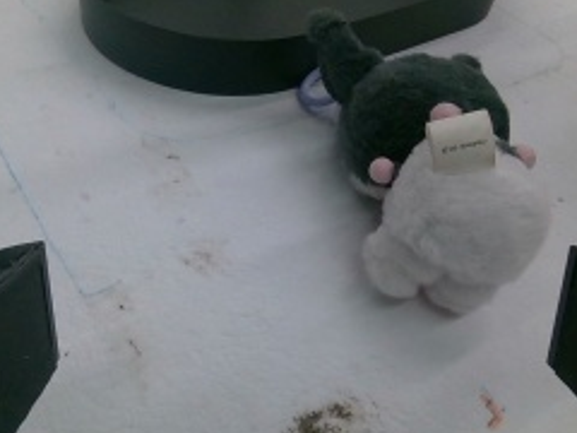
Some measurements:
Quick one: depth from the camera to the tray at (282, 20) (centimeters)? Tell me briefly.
The tray at (282, 20) is at a depth of 31.6 cm.

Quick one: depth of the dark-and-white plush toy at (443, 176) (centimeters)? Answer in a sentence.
The dark-and-white plush toy at (443, 176) is at a depth of 15.9 cm.

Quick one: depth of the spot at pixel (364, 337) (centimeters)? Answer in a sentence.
The spot at pixel (364, 337) is at a depth of 17.9 cm.

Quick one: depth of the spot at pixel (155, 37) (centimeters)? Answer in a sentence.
The spot at pixel (155, 37) is at a depth of 23.7 cm.

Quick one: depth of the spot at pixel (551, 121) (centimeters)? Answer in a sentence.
The spot at pixel (551, 121) is at a depth of 29.1 cm.

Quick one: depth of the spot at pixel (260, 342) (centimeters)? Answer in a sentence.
The spot at pixel (260, 342) is at a depth of 17.0 cm.

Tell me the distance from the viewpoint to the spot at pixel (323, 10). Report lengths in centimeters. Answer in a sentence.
The photo places the spot at pixel (323, 10) at a depth of 22.7 cm.

